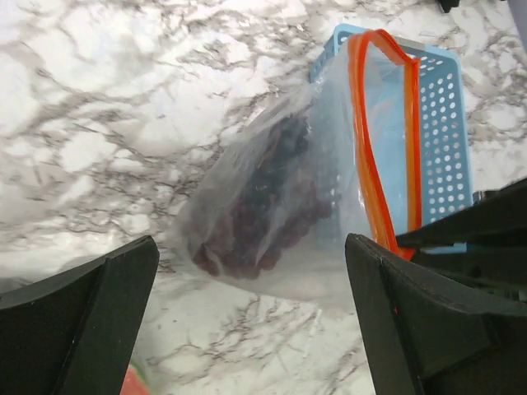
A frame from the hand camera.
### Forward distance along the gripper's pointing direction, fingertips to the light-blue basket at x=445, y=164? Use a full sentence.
The gripper's remaining advance to be level with the light-blue basket at x=445, y=164 is 259 mm.

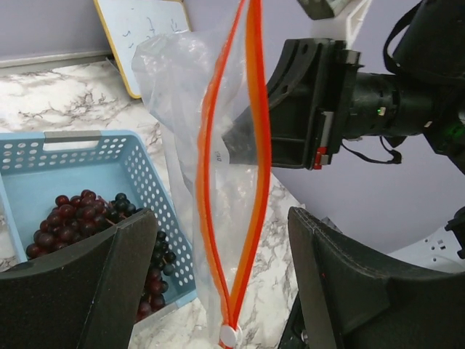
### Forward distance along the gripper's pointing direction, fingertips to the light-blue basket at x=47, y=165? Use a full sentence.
The gripper's remaining advance to be level with the light-blue basket at x=47, y=165 is 219 mm.

